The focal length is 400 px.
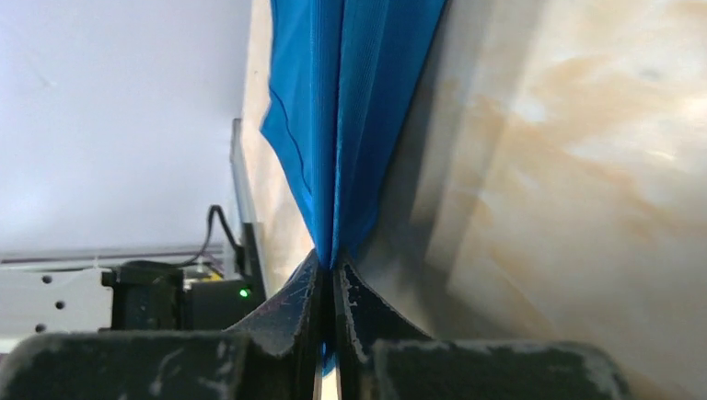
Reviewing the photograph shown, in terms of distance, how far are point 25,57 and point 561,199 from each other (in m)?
0.602

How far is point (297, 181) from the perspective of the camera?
24.3 cm

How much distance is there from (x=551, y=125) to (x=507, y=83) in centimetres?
1.7

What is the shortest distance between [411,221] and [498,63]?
0.057 m

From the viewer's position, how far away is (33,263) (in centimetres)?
64.9

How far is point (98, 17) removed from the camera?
18.01 inches

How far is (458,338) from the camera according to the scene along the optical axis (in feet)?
0.365

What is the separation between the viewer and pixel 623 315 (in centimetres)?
6.9

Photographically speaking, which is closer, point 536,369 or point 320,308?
point 536,369

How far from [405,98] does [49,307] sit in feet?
1.018

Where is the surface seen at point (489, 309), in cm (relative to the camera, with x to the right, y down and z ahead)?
(3.4, 2.7, 10.0)

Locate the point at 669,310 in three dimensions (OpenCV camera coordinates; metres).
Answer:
(0.049, 0.017, 0.063)

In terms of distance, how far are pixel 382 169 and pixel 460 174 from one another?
0.035 m

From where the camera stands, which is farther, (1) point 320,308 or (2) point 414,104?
(2) point 414,104

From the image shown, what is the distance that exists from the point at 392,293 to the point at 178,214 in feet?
2.054

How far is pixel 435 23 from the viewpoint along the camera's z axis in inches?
4.56

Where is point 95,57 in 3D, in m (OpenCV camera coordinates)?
(-0.324, -0.179, 0.485)

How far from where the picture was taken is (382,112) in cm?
12.8

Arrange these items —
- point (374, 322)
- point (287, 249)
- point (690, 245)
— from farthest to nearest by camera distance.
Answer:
1. point (287, 249)
2. point (374, 322)
3. point (690, 245)

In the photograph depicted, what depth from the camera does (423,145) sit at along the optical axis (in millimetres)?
127

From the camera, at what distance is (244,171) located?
519mm

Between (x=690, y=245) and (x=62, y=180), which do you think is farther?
(x=62, y=180)

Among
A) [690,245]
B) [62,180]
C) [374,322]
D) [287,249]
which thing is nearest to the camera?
[690,245]
